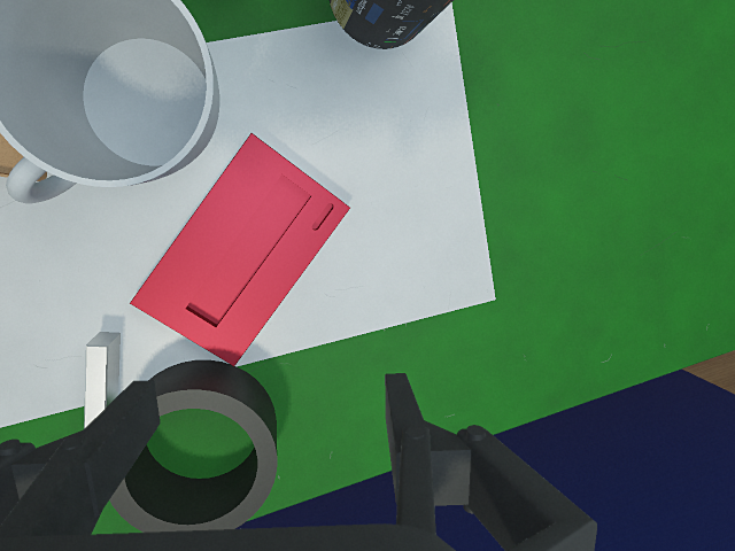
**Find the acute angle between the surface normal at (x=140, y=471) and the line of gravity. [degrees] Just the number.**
90

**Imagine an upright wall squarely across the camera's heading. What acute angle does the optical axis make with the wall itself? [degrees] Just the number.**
16

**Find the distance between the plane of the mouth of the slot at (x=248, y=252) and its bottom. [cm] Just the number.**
0.7

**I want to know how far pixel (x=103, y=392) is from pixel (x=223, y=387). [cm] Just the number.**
7.1

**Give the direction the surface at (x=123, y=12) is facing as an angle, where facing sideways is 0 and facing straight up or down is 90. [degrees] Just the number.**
6

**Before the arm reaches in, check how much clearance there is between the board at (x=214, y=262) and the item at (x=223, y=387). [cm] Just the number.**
0.5

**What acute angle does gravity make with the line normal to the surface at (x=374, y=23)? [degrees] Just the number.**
90

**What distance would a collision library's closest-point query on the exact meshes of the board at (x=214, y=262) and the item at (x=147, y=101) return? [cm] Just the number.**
1.6

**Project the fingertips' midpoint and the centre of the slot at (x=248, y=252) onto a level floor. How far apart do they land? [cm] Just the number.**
2.7

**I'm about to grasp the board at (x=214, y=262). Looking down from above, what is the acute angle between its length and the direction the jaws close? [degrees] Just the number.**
52

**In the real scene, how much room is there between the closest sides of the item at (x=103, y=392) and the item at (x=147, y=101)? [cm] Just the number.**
8.6

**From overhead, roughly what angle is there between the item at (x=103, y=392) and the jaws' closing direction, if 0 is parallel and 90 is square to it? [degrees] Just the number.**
82

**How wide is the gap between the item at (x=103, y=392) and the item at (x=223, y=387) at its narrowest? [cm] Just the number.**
0.5

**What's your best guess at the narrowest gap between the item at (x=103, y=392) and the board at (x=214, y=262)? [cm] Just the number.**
2.4

